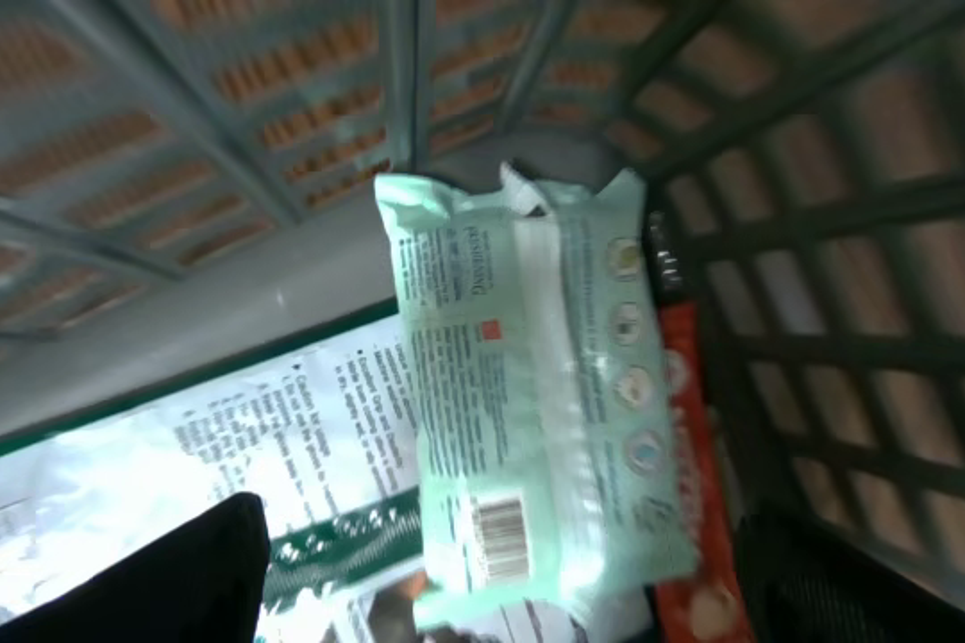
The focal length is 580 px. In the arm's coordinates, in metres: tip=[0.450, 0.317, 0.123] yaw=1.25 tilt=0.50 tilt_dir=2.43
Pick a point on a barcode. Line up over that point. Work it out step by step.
Barcode: pixel (499, 517)
Going straight down, the gripper lands at: (442, 444)
Offset right in the picture ≈ 0.016 m
Offset up in the picture ≈ -0.020 m
Picture right, in the arm's axes = (cos(yaw), sin(yaw)) = (cos(1.25), sin(1.25)) = (0.315, 0.949)
Picture up, in the arm's axes = (-sin(yaw), cos(yaw)) = (-0.949, 0.315)
Move = offset right × picture right + offset up × picture up = 0.016 × (0.315, 0.949) + (-0.020) × (-0.949, 0.315) = (0.024, 0.009) m
Goal = tip + move = (0.450, 0.317) + (0.024, 0.009) = (0.474, 0.326) m
Length of the move = √(0.024² + 0.009²) = 0.026 m
Already lined up (within 0.02 m)? 0.026 ≥ 0.02, so no
